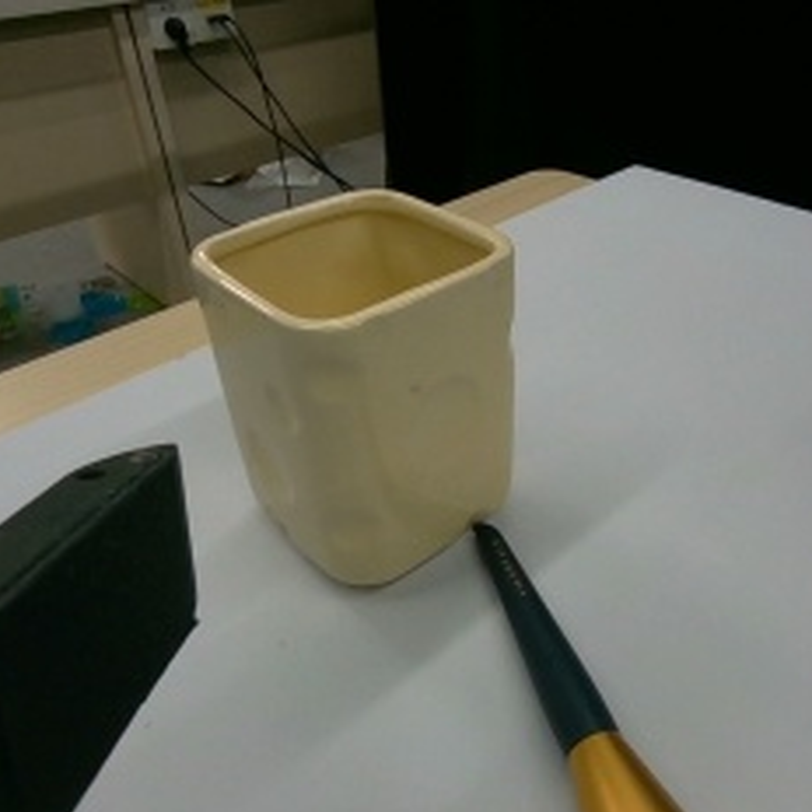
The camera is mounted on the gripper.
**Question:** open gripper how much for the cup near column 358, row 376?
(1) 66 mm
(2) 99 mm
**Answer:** (2)

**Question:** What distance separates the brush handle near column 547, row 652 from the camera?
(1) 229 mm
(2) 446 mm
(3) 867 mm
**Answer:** (1)

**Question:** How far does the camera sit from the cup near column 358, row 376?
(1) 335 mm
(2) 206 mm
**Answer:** (2)

